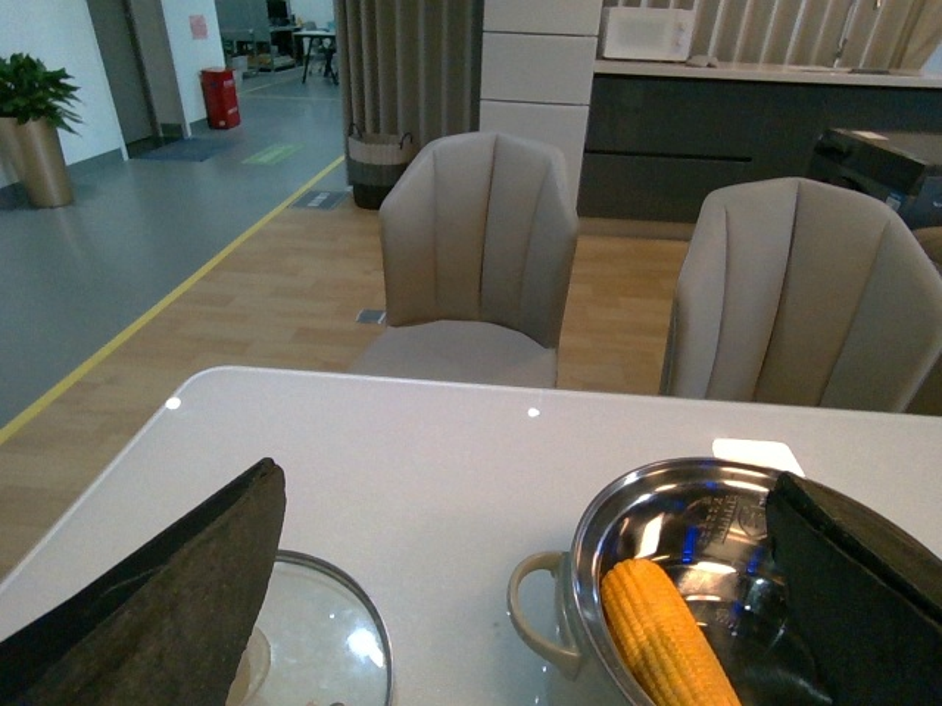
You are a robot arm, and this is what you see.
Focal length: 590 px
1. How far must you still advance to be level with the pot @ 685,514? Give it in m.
0.235 m
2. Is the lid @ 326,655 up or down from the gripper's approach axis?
Down
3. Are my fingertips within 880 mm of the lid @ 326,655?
Yes
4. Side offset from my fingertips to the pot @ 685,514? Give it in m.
Right by 0.148 m
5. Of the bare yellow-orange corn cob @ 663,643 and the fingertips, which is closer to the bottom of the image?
The bare yellow-orange corn cob @ 663,643
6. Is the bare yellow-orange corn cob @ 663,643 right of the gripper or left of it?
Right
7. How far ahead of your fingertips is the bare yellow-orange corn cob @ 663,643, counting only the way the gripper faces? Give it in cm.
13.3 cm
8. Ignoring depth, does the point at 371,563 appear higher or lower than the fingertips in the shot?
Lower
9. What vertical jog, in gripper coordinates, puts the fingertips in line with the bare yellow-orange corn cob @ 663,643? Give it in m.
Down by 0.240 m
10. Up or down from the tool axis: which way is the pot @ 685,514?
Down
